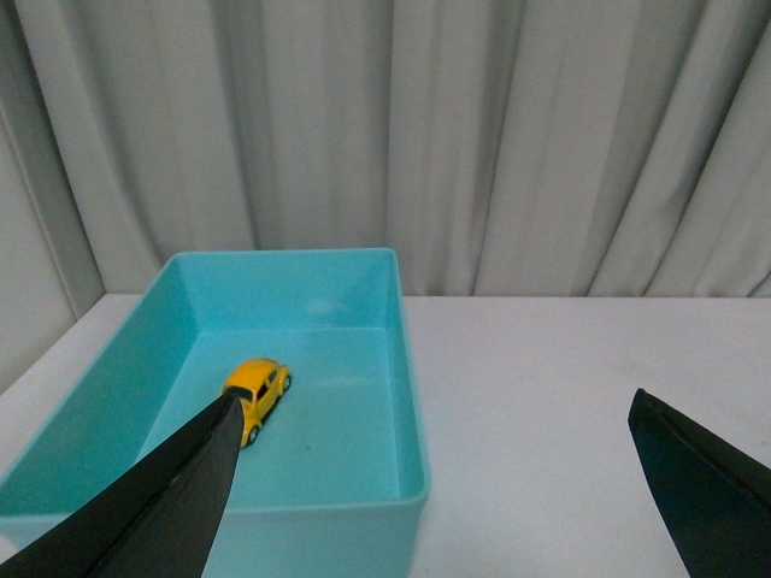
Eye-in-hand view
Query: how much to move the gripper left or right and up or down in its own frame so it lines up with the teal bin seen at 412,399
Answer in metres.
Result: 0.009 m to the right, 0.139 m down.
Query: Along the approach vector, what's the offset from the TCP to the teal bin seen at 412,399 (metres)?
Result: 0.153 m.
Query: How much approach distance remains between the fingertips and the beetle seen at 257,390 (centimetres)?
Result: 22.8 cm.
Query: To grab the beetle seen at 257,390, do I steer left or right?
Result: Left.
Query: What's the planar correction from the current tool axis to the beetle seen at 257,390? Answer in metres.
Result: 0.114 m to the left, 0.197 m down.
